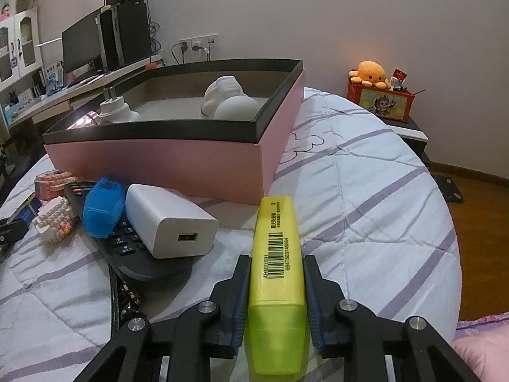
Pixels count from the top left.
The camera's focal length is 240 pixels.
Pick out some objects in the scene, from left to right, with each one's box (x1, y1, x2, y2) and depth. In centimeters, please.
1. pink box: [44, 59, 305, 204], 13.6 cm
2. black remote control: [64, 181, 193, 285], 9.8 cm
3. blue highlighter: [82, 178, 125, 238], 9.4 cm
4. white power adapter: [125, 184, 218, 259], 10.3 cm
5. red box: [347, 81, 414, 122], 98.8 cm
6. orange octopus plush: [349, 61, 389, 89], 91.8 cm

